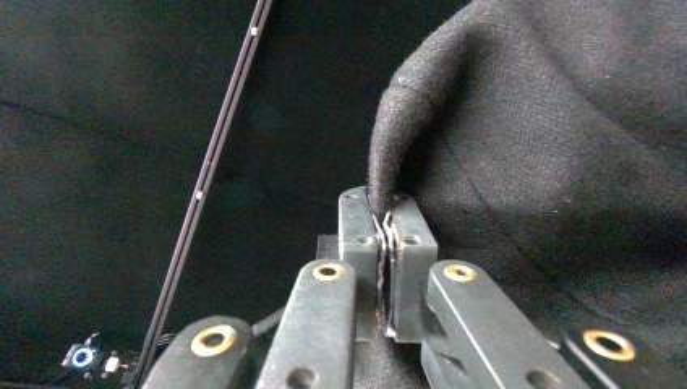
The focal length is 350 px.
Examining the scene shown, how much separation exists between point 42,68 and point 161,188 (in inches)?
16.44

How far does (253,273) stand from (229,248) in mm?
126

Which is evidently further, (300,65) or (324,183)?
(324,183)

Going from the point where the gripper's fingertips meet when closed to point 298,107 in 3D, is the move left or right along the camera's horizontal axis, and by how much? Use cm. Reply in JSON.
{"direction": "left", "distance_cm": 14.9}

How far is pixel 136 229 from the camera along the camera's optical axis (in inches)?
42.72

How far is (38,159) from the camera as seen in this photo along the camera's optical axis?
966 millimetres

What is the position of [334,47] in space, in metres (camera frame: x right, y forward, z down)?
(-0.026, 1.101, -0.458)

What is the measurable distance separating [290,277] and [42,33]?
3.272 feet

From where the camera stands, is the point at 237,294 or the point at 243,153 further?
the point at 237,294

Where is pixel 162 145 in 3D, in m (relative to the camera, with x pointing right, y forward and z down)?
(-0.533, 1.039, -0.145)

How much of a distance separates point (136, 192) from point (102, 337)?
0.52m

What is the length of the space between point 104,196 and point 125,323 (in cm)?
44.0

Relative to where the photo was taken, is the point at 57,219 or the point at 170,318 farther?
the point at 170,318

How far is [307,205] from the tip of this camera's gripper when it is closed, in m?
1.12

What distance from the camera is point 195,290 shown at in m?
1.20

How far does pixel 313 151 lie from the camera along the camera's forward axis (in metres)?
1.17

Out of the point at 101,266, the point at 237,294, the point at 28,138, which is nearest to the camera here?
the point at 28,138

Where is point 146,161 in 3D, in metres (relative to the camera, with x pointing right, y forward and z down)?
(-0.582, 1.040, -0.097)

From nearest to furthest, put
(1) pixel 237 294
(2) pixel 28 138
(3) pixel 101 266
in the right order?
(2) pixel 28 138 → (3) pixel 101 266 → (1) pixel 237 294

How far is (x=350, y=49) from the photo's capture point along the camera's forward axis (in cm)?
111.4

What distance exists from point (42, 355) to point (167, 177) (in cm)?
70.4

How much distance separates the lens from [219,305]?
1236mm

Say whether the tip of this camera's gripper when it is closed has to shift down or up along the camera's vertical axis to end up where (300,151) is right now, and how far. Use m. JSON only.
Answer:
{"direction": "up", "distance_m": 0.147}

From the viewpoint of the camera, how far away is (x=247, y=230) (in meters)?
1.19

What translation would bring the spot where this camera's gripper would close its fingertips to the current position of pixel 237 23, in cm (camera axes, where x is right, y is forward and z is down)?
(-31.1, 89.3, -49.6)

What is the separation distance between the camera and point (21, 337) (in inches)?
42.64

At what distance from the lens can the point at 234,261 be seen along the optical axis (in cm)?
120.5
